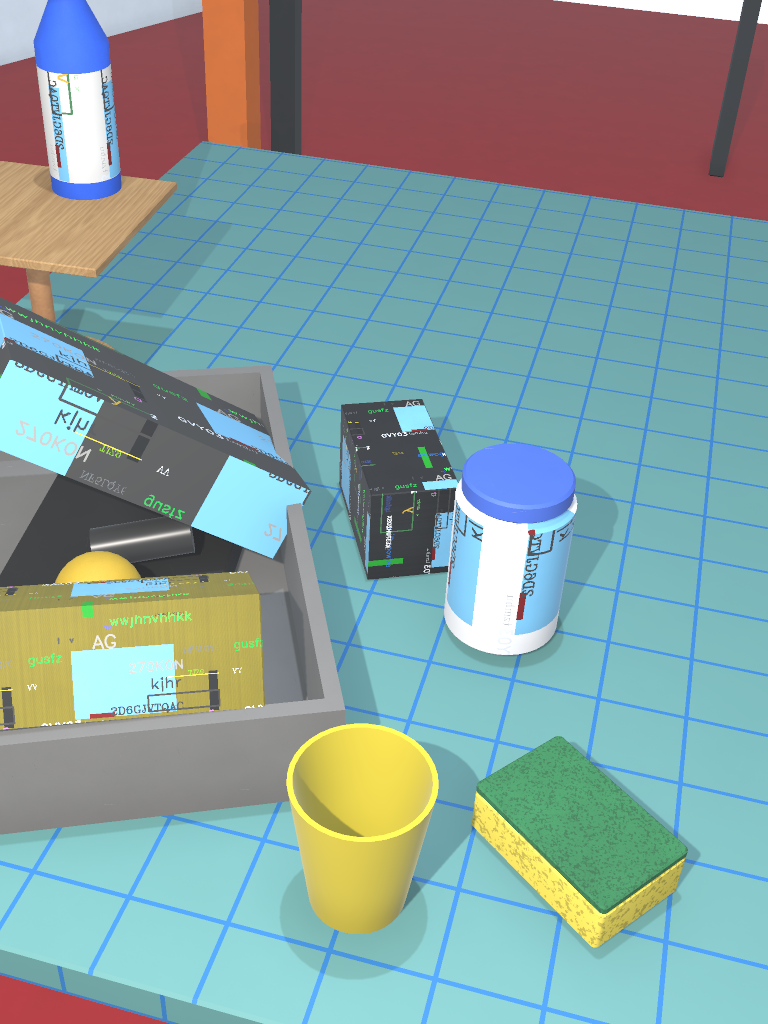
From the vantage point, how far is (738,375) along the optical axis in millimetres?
1184

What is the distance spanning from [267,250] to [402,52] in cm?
298.0

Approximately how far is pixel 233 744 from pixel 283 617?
7.04 inches

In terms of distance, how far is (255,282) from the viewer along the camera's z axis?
130.1 centimetres

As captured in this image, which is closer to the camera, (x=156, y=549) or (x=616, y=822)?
(x=616, y=822)

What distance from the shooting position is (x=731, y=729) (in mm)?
802

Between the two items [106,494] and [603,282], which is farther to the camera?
[603,282]

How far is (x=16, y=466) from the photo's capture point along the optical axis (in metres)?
1.003

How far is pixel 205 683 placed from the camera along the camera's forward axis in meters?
0.689

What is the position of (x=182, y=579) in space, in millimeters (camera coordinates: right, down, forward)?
(-124, 41, 739)

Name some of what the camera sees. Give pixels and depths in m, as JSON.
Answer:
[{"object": "box", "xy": [396, 488], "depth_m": 0.869}, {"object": "cup", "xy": [360, 802], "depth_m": 0.687}]

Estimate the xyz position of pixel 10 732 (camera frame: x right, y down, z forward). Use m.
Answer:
(-0.209, 0.123, 0.674)

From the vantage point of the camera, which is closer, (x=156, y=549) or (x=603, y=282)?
(x=156, y=549)

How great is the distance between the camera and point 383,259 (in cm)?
136.1

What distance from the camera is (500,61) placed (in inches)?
158.62

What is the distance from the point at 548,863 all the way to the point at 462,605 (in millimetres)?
212

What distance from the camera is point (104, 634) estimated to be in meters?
0.674

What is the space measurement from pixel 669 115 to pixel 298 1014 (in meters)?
3.489
